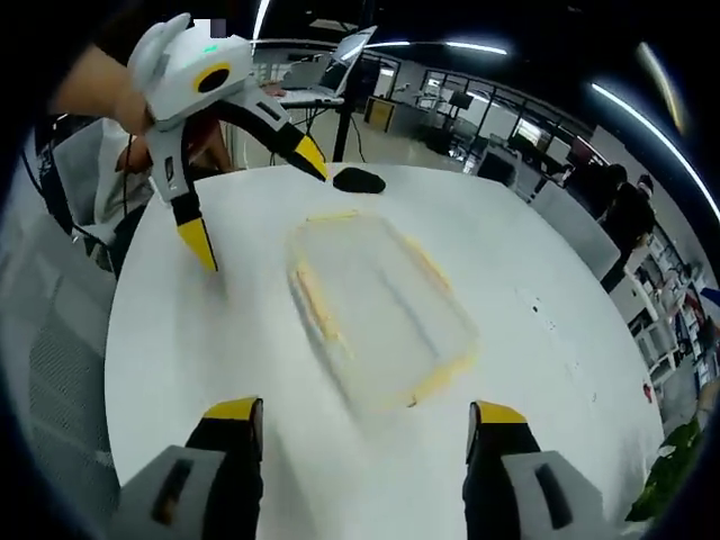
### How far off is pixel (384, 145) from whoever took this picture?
Pixel (384, 145) sits about 3.306 m away.

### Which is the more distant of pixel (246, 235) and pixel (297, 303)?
Pixel (246, 235) is further away.

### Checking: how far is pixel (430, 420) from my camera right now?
It's about 0.185 m away.

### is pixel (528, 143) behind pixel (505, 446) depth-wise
yes

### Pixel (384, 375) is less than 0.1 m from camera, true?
no

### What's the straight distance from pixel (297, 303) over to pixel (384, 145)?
Best guess: 3.853 m.

